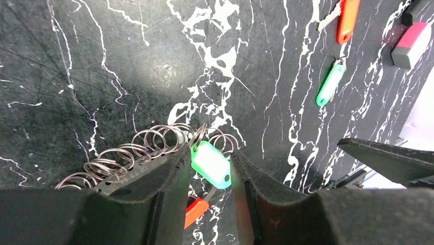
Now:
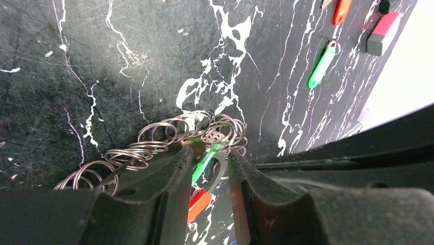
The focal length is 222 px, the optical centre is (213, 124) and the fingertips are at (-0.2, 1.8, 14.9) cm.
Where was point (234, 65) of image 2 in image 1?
[222, 89]
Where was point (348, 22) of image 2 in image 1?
[358, 39]
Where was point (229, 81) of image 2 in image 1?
[220, 104]
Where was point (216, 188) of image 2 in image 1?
[218, 200]
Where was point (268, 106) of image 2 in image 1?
[269, 125]
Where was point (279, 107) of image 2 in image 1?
[282, 125]
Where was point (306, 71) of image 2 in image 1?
[311, 89]
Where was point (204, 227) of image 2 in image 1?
[211, 238]
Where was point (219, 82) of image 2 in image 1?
[209, 105]
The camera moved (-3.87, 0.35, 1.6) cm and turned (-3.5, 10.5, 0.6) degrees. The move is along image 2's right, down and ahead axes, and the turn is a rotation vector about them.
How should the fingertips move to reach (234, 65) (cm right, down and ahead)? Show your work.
Match in image 1: (222, 89)
Lens distortion: small
Corrected for the turn = (222, 89) rotated by (3.5, -10.5, -0.6) degrees = (180, 75)
Parallax in x = 180 - 234 = -54 px
Pixels from centre = 180 - 213 = -33 px
Depth = (focal length * move right - pixels from centre * move ahead) / parallax = (222 * (-3.87) - (-33) * 1.6) / (-54) = (-859.14 - (-52.8)) / (-54) = -806.34 / (-54) = 14.9 cm
Right of the camera = (x - centre x) * depth / focal length = (234 - 213) * 14.9 / 222 = 1.4 cm
Down from the camera = (y - centre y) * depth / focal length = (65 - 124) * 14.9 / 222 = -4.0 cm
From the fingertips = (right, down, depth) - fingertips = (1.4, -4.0, 14.9) - (-0.2, 1.8, 14.9) = (1.6, -5.8, 0.0) cm
Is that point where the fingertips would close? no
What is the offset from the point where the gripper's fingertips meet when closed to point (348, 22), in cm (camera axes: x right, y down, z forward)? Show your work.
Match in image 1: (358, 39)
Lens distortion: small
Corrected for the turn = (358, 39) rotated by (3.5, -10.5, -0.6) degrees = (307, 31)
Parallax in x = 307 - 348 = -41 px
Pixels from centre = 307 - 213 = 94 px
Depth = (focal length * move right - pixels from centre * move ahead) / parallax = (222 * (-3.87) - 94 * 1.6) / (-41) = (-859.14 - 150.4) / (-41) = -1009.54 / (-41) = 24.6 cm
Right of the camera ~ 15.2 cm
Down from the camera ~ -11.5 cm
From the fingertips = (right, down, depth) - fingertips = (15.2, -11.5, 24.6) - (-0.2, 1.8, 14.9) = (15.4, -13.3, 9.7) cm
Is that point where the fingertips would close? no
